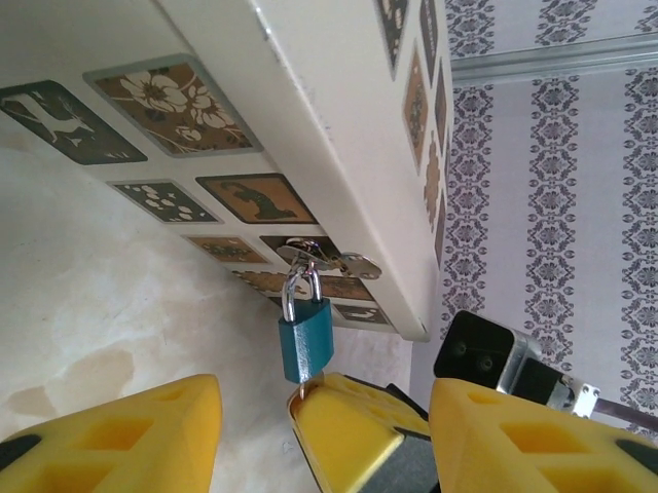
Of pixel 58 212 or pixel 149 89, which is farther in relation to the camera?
pixel 58 212

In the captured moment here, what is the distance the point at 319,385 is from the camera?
166 mm

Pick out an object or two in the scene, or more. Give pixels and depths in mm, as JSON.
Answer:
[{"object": "cream box", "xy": [340, 123], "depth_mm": 89}, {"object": "metal hasp", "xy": [329, 261], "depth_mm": 146}, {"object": "padlock", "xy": [305, 341], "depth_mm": 143}]

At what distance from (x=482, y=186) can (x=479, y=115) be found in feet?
0.433

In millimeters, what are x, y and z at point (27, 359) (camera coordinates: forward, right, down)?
(110, -81, 30)

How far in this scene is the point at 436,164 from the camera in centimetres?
20.9

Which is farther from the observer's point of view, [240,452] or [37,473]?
[240,452]

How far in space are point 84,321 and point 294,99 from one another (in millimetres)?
100

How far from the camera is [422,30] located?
0.160 m

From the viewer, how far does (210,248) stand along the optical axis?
0.166 metres

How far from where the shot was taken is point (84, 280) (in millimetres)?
125

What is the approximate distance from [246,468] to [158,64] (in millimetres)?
206

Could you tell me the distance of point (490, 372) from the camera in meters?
0.196

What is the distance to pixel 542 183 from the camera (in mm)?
677

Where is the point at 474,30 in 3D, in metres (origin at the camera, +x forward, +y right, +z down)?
(0.644, 0.245, -0.353)

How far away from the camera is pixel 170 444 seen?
2.54 inches

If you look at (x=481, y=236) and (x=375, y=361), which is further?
(x=481, y=236)

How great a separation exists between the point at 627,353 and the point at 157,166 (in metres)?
0.729
